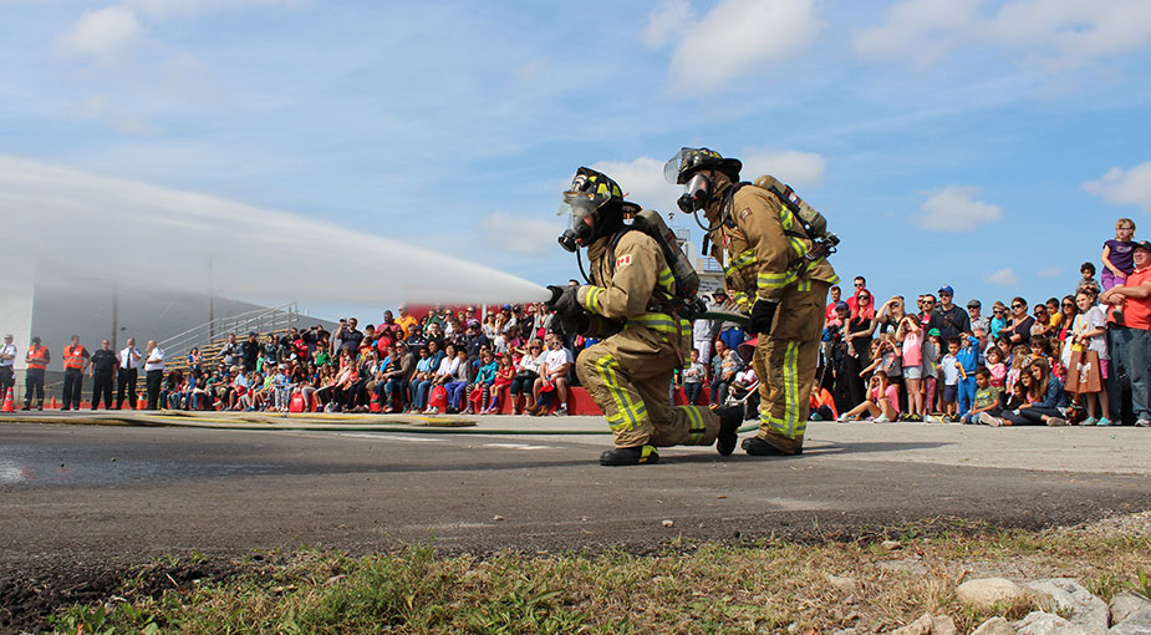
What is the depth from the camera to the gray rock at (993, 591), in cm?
215.8
